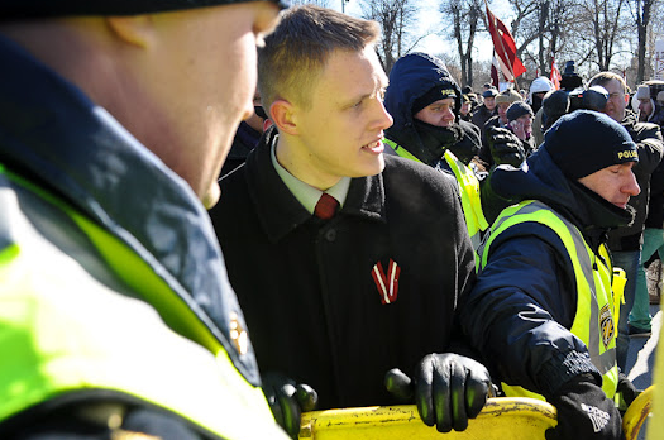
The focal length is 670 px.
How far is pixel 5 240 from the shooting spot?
1.78 feet

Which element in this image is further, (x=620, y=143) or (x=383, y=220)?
(x=620, y=143)

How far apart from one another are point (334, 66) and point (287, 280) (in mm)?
733

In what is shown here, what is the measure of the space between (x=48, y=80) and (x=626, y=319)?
4996 mm

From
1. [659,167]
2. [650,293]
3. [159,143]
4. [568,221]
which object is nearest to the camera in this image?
[159,143]

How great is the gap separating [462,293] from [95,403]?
1908mm

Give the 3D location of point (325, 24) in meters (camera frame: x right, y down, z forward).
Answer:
(-0.02, -0.66, 2.27)

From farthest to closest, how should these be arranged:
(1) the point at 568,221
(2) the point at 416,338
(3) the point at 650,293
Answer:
(3) the point at 650,293 > (1) the point at 568,221 > (2) the point at 416,338

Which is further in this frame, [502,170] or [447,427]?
[502,170]

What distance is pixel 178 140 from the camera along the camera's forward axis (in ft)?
2.68

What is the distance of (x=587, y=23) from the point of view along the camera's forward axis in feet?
144

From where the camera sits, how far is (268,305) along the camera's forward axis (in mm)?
2131

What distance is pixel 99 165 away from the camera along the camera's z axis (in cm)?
64

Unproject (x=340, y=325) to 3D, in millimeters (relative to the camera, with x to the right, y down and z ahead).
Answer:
(28, 336, 2133)

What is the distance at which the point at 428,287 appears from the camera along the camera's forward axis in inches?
86.8

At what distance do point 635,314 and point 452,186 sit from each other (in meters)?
4.71

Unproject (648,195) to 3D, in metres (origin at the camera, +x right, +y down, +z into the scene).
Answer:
(2.67, -0.21, 5.60)

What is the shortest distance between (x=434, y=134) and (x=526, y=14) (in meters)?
47.4

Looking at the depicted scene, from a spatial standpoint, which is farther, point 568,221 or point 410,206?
point 568,221

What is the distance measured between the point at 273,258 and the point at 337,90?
61cm

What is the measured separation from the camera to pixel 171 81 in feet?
2.55

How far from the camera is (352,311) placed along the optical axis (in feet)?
7.06

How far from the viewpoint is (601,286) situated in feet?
8.74
